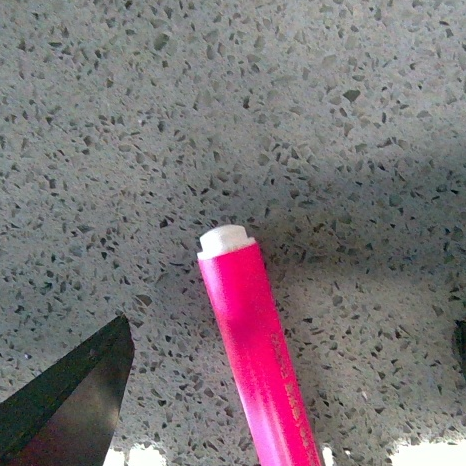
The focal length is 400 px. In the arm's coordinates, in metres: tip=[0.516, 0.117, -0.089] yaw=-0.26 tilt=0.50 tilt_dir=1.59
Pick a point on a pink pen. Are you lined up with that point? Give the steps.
Pink pen: pixel (231, 263)
Going straight down, the gripper lands at: (286, 330)
Offset right in the image ~ -0.012 m
Offset up in the image ~ 0.018 m
Image right, in the arm's axes = (cos(yaw), sin(yaw)) = (cos(-0.26), sin(-0.26)) = (0.966, -0.257)
Image up, in the arm's axes = (-sin(yaw), cos(yaw)) = (0.257, 0.966)
Move = offset right * image right + offset up * image up = -0.012 * (0.966, -0.257) + 0.018 * (0.257, 0.966) = (-0.007, 0.020) m
Goal = tip + move = (0.516, 0.117) + (-0.007, 0.020) = (0.509, 0.137) m
Distance to move = sqrt((-0.007)**2 + 0.020**2) = 0.021 m
Lined up (within 0.02 m)? 0.021 >= 0.02, so no
